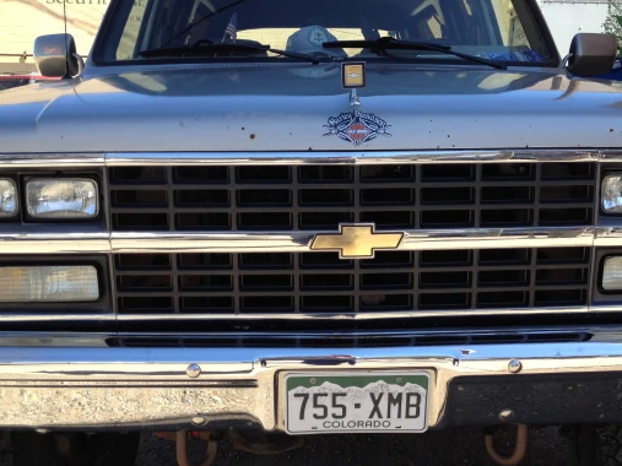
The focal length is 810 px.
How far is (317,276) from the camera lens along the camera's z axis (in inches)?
80.4

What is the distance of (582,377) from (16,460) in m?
1.59

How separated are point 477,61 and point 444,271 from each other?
3.78 ft

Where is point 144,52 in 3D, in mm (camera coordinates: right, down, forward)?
(-610, -663, 3028)

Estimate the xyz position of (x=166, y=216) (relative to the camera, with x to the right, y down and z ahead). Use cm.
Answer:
(-35, -4, 200)

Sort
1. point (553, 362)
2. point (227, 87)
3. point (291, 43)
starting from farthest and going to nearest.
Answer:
1. point (291, 43)
2. point (227, 87)
3. point (553, 362)

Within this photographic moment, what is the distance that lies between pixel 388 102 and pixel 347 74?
236mm

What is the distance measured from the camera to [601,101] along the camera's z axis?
2.17 metres

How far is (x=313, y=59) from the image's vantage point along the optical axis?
2.78 meters

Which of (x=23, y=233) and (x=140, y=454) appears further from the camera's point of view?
(x=140, y=454)

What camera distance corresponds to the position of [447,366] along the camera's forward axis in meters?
1.89

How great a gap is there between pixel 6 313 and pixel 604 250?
1.51m

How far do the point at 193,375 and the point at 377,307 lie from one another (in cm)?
49

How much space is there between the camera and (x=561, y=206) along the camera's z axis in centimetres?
199

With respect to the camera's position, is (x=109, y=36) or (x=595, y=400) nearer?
(x=595, y=400)

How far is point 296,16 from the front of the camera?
3178 mm

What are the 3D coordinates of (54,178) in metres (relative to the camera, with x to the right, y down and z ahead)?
(-0.62, -0.13, 1.99)

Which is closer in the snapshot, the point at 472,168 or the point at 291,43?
the point at 472,168

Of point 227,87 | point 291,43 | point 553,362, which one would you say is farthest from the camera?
point 291,43

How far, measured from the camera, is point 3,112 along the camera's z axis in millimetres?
2093

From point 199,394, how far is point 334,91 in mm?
877

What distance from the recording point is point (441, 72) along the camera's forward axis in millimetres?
2661

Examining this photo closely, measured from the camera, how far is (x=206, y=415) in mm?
1939
